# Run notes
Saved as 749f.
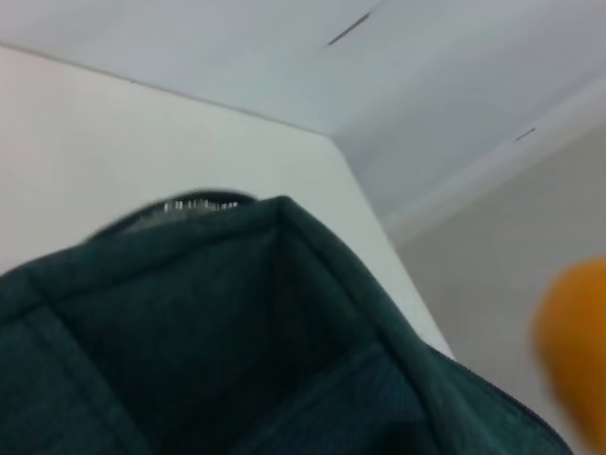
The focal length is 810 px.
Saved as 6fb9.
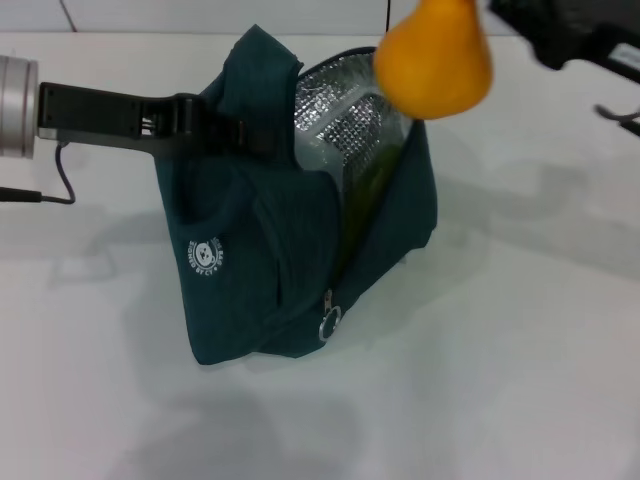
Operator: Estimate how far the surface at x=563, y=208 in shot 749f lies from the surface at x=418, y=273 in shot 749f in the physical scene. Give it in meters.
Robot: Around 0.29 meters.
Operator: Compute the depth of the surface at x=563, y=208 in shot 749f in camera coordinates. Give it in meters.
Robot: Close to 1.47 meters.
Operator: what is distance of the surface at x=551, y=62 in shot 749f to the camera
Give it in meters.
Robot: That's 1.01 meters.
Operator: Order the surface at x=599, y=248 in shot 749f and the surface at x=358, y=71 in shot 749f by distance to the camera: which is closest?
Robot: The surface at x=358, y=71 in shot 749f is nearer the lens.
